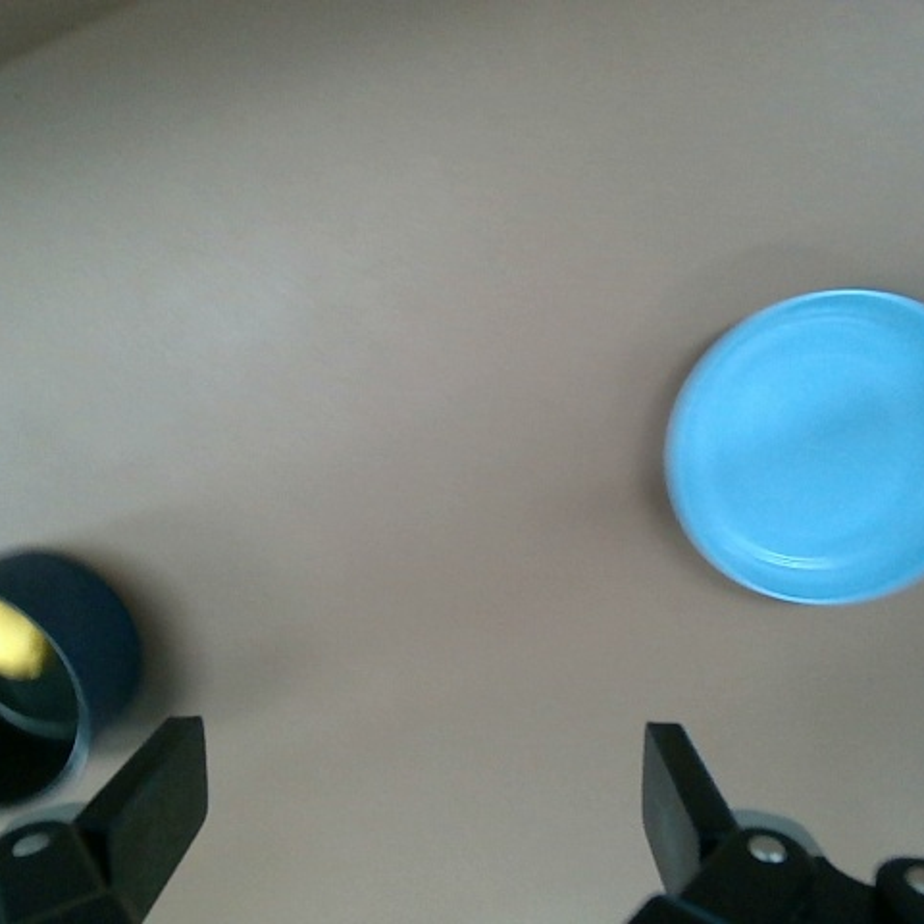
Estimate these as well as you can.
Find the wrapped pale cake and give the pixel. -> Not in this picture
